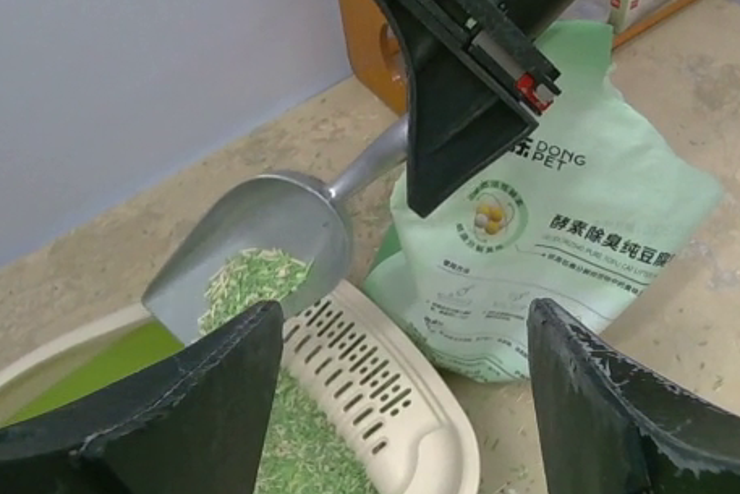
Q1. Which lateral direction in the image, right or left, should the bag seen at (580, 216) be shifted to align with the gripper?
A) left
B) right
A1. A

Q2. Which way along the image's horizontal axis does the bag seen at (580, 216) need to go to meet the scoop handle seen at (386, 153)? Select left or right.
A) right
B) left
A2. B

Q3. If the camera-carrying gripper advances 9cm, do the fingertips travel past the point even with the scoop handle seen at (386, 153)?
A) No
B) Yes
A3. A

